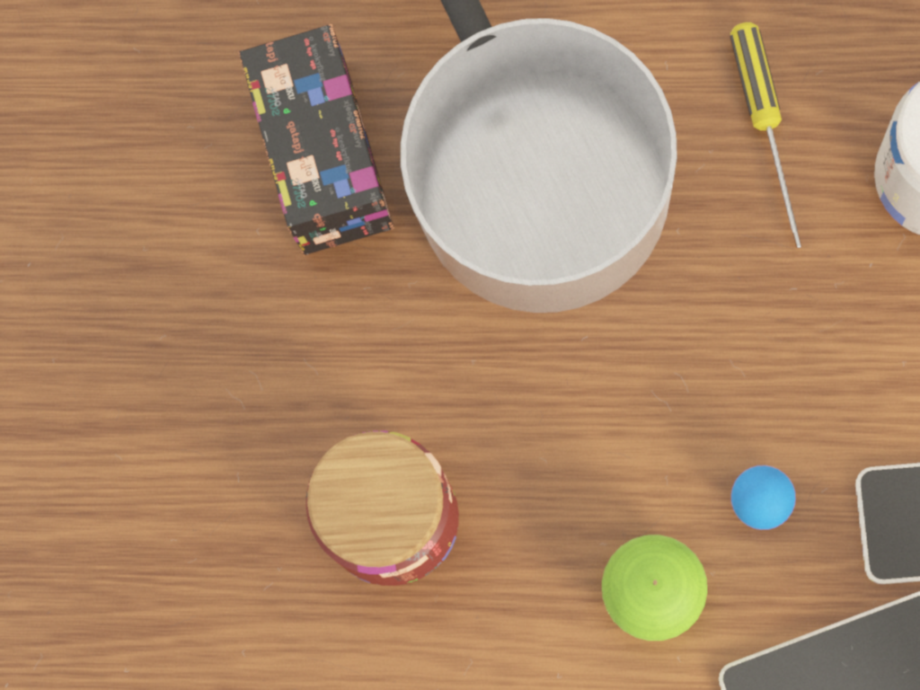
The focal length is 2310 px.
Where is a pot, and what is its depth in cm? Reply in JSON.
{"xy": [538, 161], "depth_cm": 151.2}
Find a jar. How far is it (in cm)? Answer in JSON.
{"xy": [382, 508], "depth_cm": 137.1}
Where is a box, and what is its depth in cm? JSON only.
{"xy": [315, 140], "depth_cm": 144.7}
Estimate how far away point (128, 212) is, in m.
1.529
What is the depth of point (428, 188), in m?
1.514
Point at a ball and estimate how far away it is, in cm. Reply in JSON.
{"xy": [763, 497], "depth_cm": 142.4}
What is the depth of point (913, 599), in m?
1.437
